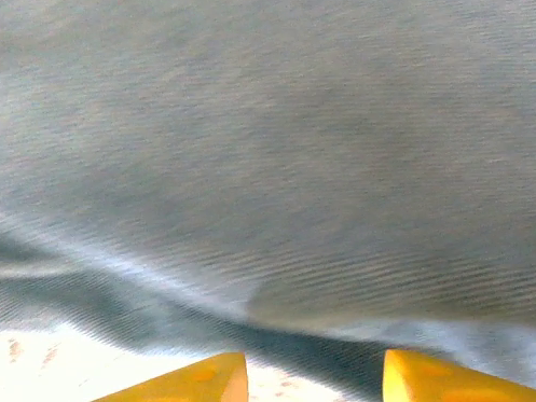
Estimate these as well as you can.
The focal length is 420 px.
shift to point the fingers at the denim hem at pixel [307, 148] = 2 millimetres to the left, then 35 millimetres up.
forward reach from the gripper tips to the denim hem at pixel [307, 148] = 55 millimetres.
